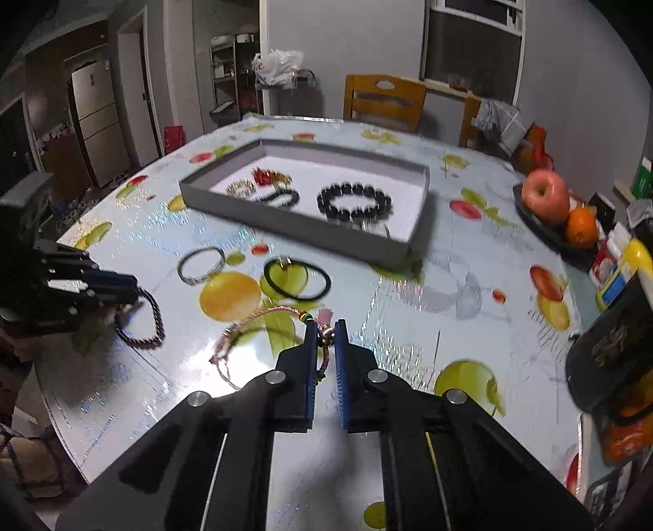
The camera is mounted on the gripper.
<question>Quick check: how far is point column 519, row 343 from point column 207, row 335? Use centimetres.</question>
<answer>Approximately 26.5 centimetres</answer>
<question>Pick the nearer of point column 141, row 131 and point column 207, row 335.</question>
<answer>Point column 207, row 335</answer>
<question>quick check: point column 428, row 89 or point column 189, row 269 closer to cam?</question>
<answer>Point column 189, row 269</answer>
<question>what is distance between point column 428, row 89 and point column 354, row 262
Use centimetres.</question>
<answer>Approximately 127.3 centimetres</answer>
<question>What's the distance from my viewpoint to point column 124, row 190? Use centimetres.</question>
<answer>Approximately 37.1 centimetres</answer>
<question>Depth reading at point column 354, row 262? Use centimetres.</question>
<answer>Approximately 23.4 centimetres</answer>
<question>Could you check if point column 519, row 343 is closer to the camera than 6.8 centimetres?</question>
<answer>No</answer>
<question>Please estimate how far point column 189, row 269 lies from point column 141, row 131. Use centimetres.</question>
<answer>Approximately 358.7 centimetres</answer>
